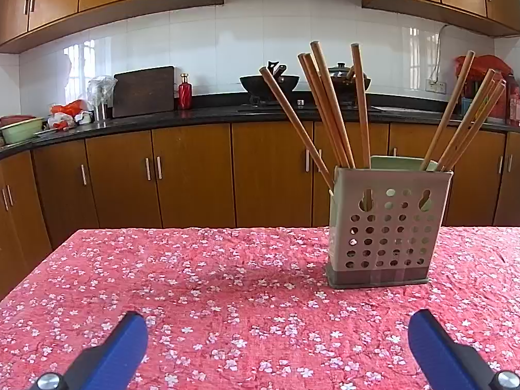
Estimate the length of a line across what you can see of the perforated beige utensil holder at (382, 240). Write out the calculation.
True size ≈ 15.0 cm
Edge pixels: (386, 286), (393, 157)
Apparent size = √((393 - 386)² + (286 - 157)²) = 129 px
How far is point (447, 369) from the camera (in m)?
0.078
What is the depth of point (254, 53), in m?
1.689
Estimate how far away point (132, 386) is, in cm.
21.3
